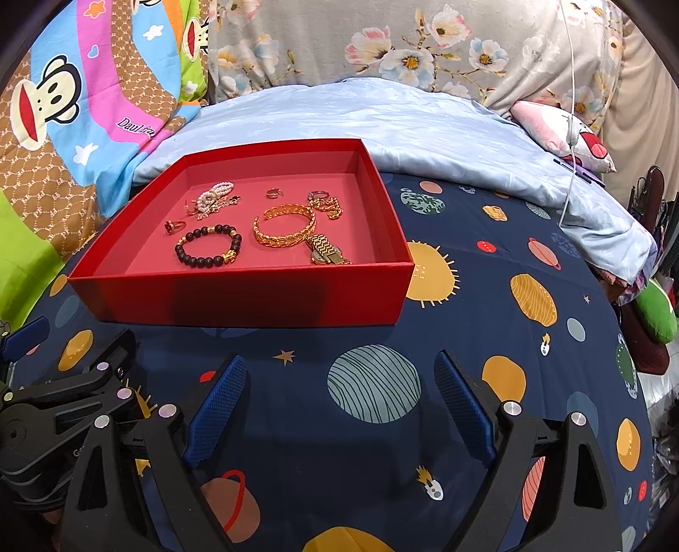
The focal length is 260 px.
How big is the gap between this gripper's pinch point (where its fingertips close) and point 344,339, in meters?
0.023

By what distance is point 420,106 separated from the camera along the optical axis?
663 mm

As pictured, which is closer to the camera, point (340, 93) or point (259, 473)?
point (259, 473)

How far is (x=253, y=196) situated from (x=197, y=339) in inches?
7.27

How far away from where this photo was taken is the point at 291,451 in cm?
10.7

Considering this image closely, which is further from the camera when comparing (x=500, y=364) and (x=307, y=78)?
(x=307, y=78)

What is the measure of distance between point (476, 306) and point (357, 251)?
10.1 centimetres

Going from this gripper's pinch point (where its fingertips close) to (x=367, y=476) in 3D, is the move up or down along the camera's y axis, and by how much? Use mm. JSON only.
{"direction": "down", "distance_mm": 52}

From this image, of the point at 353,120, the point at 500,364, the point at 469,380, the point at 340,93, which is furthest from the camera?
the point at 340,93

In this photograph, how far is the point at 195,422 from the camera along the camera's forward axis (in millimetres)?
65

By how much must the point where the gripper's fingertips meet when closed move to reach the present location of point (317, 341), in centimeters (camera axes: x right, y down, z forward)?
(-1.5, -0.5, 2.1)

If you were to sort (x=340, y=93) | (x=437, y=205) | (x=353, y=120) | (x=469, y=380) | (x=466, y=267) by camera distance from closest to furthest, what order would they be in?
(x=469, y=380)
(x=466, y=267)
(x=437, y=205)
(x=353, y=120)
(x=340, y=93)

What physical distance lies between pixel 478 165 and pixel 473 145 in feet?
0.451

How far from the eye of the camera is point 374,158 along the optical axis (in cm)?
30.7

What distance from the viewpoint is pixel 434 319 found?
0.534 ft

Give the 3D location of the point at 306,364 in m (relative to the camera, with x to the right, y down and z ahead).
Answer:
(-0.019, 0.043, 0.140)

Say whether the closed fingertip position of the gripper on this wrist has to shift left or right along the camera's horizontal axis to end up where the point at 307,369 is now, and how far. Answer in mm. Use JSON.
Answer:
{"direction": "left", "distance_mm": 19}

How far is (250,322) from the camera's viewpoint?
0.492 ft

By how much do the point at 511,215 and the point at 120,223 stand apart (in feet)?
1.432

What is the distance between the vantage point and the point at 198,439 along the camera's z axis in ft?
0.204

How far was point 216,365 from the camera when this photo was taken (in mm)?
136

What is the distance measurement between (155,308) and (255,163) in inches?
9.17

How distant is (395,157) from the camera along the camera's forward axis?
30.3 cm

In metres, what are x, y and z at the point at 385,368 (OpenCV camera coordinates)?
(0.025, 0.046, 0.139)

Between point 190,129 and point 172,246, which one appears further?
point 190,129

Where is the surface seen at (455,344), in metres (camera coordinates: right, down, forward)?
(0.071, 0.036, 0.150)

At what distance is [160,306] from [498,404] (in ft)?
0.591
